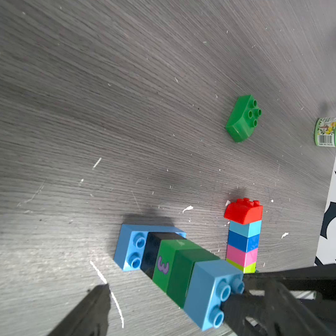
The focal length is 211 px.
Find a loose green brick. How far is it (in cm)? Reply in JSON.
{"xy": [242, 118], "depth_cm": 25.7}
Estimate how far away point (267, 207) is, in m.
0.377
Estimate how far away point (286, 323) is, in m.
0.071
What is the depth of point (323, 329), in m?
0.065
